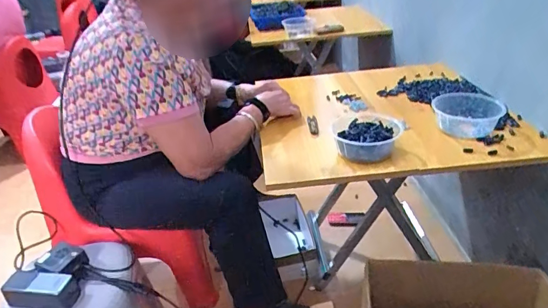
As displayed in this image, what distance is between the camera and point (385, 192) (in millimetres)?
1091

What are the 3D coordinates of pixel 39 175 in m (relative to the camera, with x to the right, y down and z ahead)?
(-0.627, 0.058, 1.105)

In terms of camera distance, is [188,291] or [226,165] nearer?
[226,165]

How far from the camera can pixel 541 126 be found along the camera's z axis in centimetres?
86.8

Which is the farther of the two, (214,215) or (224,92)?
(224,92)

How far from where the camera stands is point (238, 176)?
1.04m

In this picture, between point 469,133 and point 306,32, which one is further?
point 306,32

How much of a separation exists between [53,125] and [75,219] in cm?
24.8

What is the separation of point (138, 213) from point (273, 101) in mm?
450

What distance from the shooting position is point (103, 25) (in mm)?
993

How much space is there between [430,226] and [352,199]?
298 millimetres

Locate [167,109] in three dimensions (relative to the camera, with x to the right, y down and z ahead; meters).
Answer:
(-0.229, -0.095, 0.889)

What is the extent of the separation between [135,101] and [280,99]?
1.191 ft

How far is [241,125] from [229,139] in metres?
0.04

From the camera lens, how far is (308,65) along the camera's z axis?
2642 millimetres

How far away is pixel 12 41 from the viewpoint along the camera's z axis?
2.23 meters

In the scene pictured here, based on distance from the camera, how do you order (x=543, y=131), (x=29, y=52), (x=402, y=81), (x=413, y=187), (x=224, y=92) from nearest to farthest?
(x=543, y=131)
(x=402, y=81)
(x=224, y=92)
(x=413, y=187)
(x=29, y=52)

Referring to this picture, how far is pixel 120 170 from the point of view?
100.9cm

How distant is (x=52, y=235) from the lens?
1103mm

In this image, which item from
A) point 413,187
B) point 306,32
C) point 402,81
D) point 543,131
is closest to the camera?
point 543,131

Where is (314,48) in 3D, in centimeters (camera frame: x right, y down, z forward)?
(23.1, -60.2, 236.9)

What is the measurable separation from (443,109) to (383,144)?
0.697ft

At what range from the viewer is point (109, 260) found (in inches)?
39.92
